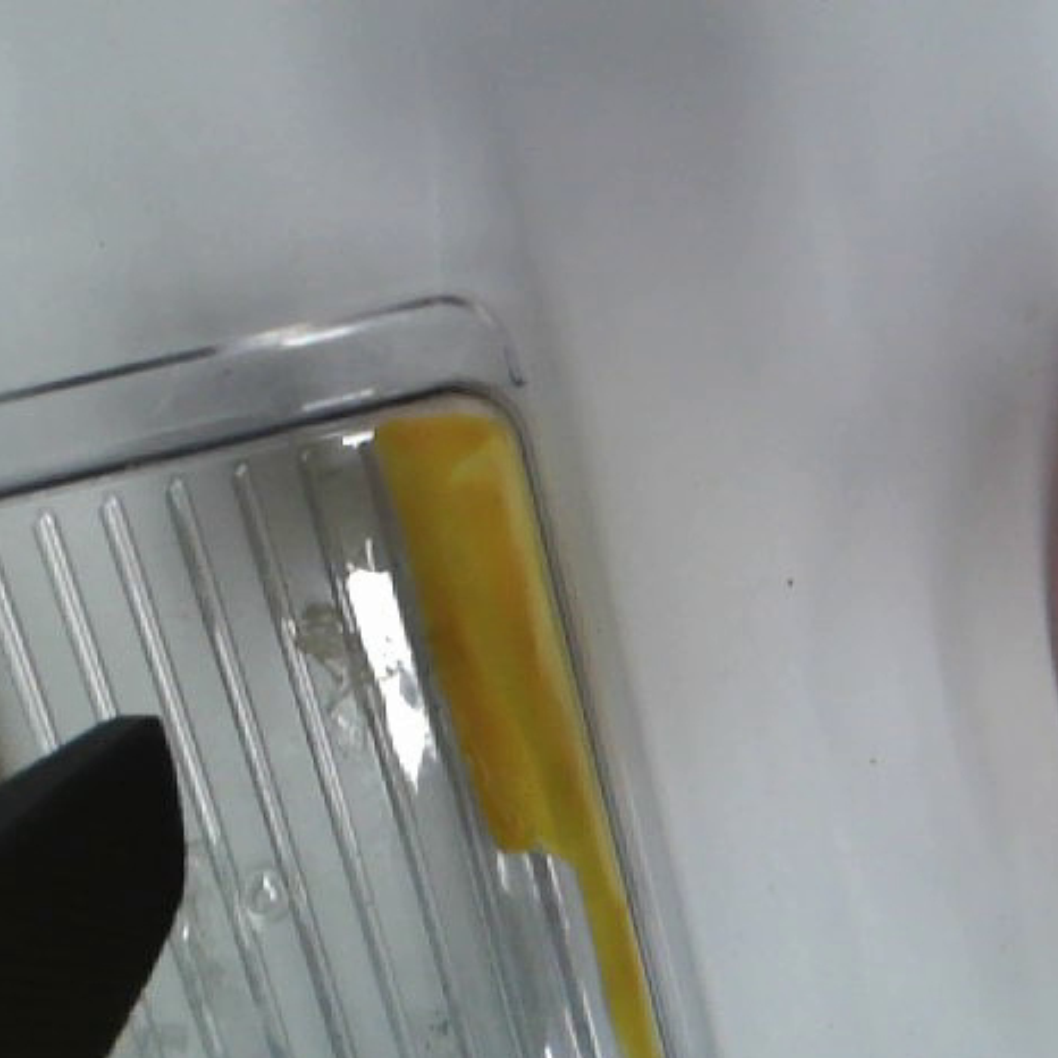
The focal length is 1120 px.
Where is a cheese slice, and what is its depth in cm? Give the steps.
Location: (509, 684)
Edge pixels: (468, 769), (588, 737)
Size in the image = sqrt((588 - 468)^2 + (769 - 737)^2) = 124 px
Actual size: about 2.3 cm
Depth = focal length * actual size / size in the image = 1120 * 2.3 / 124 = 20.8 cm
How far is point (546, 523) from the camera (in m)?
0.206
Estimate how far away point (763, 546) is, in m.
0.212
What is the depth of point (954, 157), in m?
0.206
